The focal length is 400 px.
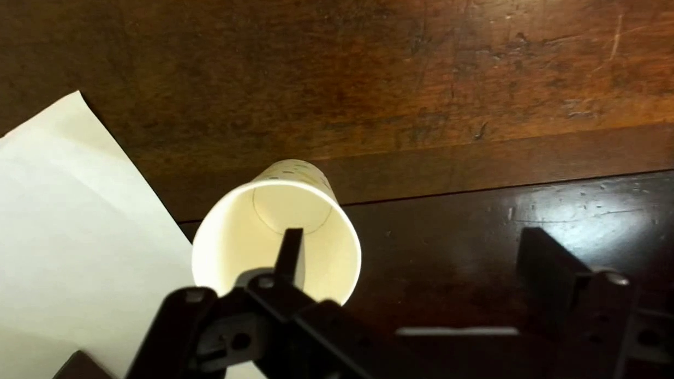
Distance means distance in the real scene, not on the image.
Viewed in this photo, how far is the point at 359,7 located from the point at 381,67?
0.135ft

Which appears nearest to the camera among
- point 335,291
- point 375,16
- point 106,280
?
point 335,291

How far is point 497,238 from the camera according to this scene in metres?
0.327

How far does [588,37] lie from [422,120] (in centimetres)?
12.4

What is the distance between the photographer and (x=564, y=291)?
129mm

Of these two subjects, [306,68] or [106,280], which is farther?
[106,280]

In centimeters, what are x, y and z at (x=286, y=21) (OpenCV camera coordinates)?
(-3.4, -11.2, 26.7)

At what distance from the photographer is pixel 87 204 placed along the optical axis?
310 millimetres

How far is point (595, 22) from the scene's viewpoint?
272 mm

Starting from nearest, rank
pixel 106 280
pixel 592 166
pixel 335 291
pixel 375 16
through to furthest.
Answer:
pixel 335 291 < pixel 375 16 < pixel 592 166 < pixel 106 280

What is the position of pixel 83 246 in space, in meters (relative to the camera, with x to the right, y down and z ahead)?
(-0.204, 0.046, 0.323)

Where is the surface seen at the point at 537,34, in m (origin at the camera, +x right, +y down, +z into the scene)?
(0.137, -0.106, 0.274)

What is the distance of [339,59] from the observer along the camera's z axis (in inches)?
10.86

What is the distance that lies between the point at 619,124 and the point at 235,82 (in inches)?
11.09

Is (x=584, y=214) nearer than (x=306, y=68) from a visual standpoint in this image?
No

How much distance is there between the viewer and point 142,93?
0.925 feet

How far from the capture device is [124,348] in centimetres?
36.2

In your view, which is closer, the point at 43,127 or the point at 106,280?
the point at 43,127

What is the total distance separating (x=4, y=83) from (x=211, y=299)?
28.1 centimetres

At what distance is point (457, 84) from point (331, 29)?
0.314 ft

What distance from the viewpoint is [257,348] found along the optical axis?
0.115m

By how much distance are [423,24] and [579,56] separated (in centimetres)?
11.2

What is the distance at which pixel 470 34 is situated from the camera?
273 mm
